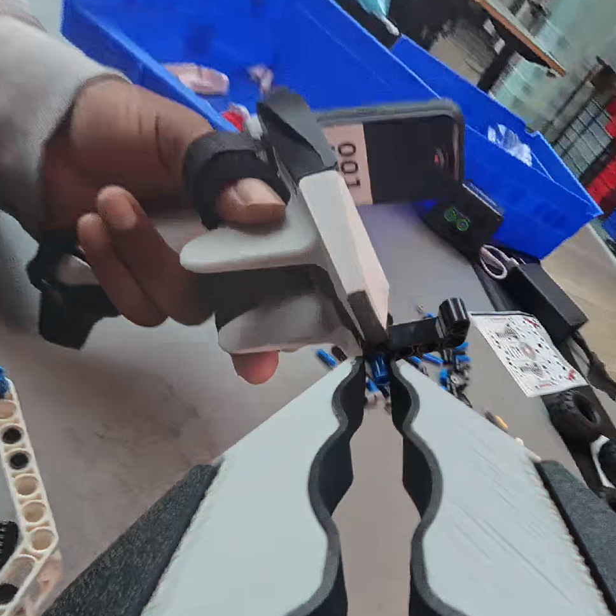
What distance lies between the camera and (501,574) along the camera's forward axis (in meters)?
0.064

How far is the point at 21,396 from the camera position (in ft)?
0.793

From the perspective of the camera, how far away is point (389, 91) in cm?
62.0

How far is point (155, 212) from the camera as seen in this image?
24.2 cm

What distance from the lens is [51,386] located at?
0.825 ft

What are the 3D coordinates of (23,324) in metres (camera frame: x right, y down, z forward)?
(-0.133, 0.012, 0.271)

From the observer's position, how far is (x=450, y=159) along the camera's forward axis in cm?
27.2

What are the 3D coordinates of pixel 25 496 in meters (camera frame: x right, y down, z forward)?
(-0.076, 0.053, 0.145)

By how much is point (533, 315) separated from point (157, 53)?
1.499 feet

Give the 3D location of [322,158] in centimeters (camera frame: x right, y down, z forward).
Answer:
(0.7, -4.7, 18.5)

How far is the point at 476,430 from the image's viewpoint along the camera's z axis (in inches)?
3.85

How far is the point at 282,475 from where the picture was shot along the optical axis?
0.090 meters

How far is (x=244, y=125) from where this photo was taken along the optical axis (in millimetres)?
283
